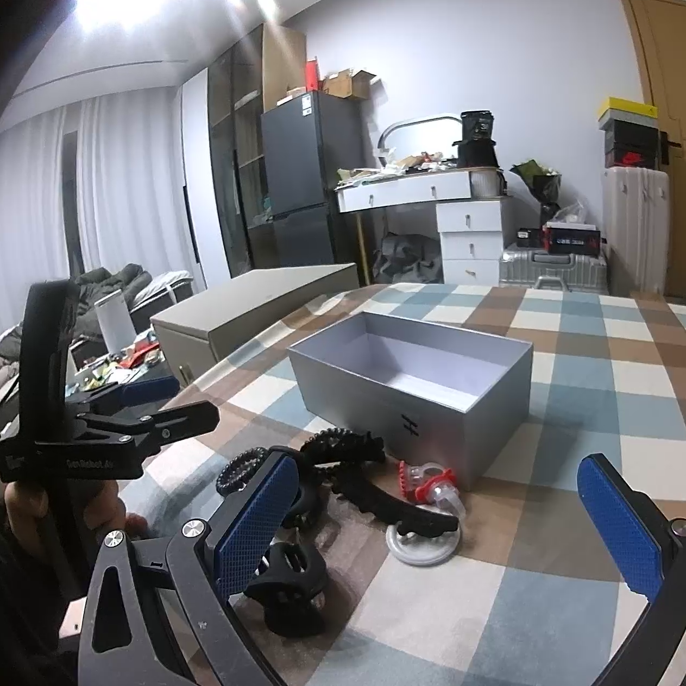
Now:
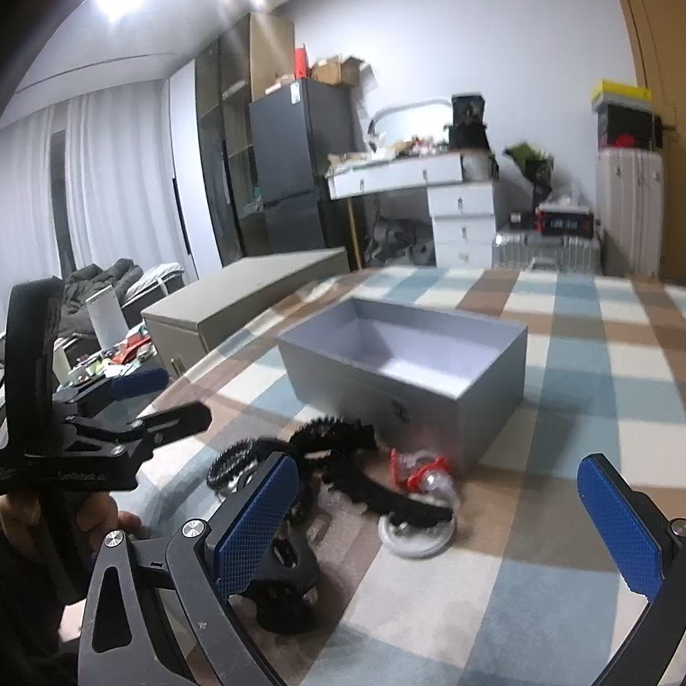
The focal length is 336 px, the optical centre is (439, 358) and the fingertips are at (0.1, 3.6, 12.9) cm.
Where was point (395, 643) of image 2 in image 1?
[399, 647]
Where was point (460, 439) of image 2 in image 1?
[466, 452]
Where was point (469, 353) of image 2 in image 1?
[475, 369]
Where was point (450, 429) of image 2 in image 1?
[456, 442]
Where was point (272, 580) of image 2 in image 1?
[280, 583]
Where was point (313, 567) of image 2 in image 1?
[321, 573]
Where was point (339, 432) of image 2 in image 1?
[348, 443]
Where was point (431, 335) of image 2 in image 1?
[439, 351]
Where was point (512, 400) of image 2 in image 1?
[517, 415]
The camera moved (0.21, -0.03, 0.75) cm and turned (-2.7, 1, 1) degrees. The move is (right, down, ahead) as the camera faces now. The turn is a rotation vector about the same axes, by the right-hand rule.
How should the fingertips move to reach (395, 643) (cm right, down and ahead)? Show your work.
Same point in image 1: (399, 647)
Lens distortion: too large to triangulate
Estimated depth ≈ 11.2 cm
Right of the camera ≈ -2.1 cm
Down from the camera ≈ 13.2 cm
From the fingertips = (right, down, depth) - fingertips = (-2.1, 13.2, 11.2) - (0.1, 3.6, 12.9) = (-2.2, 9.6, -1.7) cm
Between the fingers? no
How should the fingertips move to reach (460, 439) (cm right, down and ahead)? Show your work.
Same point in image 1: (466, 452)
Lens distortion: small
Corrected for the turn = (466, 452) rotated by (2.7, -1, -1) degrees = (461, 435)
Parallax in y = 435 - 439 = -4 px, too small to triangulate
Estimated depth ≈ 18.5 cm
Right of the camera ≈ 1.1 cm
Down from the camera ≈ 4.6 cm
From the fingertips = (right, down, depth) - fingertips = (1.1, 4.6, 18.5) - (0.1, 3.6, 12.9) = (1.0, 1.0, 5.6) cm
Between the fingers? no
